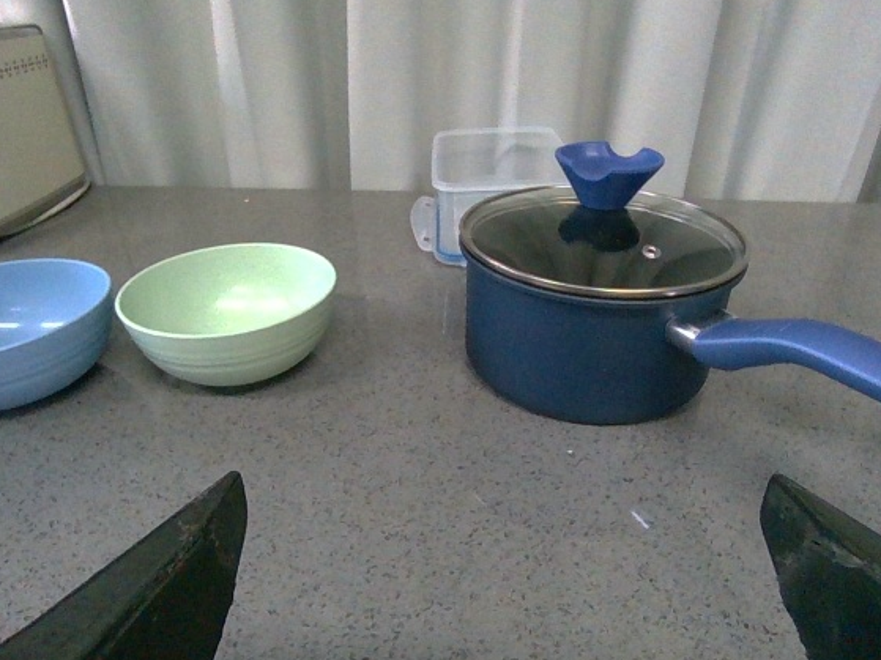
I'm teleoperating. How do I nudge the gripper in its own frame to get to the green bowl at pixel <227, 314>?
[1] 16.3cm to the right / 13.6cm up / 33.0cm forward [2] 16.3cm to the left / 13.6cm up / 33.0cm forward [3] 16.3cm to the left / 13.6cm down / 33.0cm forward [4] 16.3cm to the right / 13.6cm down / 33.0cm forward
3
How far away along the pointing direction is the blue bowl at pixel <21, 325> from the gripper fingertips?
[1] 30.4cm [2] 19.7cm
1
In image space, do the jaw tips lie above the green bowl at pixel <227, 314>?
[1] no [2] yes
1
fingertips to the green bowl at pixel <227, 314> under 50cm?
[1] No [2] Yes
2
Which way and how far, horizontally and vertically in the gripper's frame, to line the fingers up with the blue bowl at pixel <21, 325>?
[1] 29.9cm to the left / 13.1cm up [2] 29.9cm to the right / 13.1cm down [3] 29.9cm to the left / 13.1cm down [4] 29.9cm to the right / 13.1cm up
3
